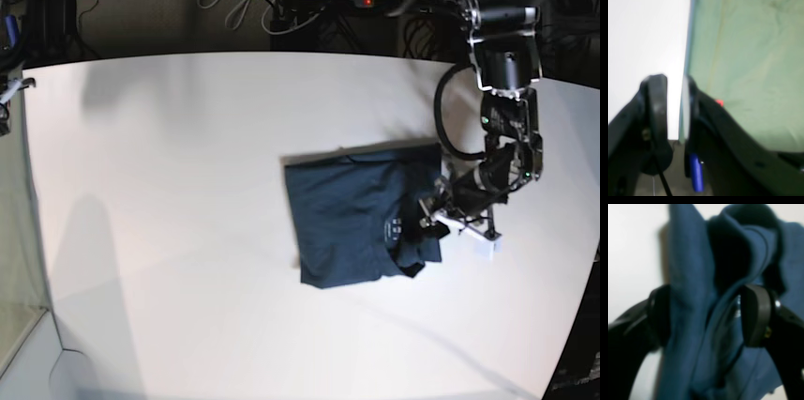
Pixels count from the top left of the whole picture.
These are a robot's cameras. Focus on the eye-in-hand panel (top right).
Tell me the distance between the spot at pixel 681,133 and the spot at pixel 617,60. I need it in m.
0.127 meters.
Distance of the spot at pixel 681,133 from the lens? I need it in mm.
251 millimeters.
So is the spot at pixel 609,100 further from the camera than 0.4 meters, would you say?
No.
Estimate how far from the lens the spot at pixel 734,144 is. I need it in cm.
6.9 centimeters.
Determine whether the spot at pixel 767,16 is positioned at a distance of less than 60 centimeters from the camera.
Yes.
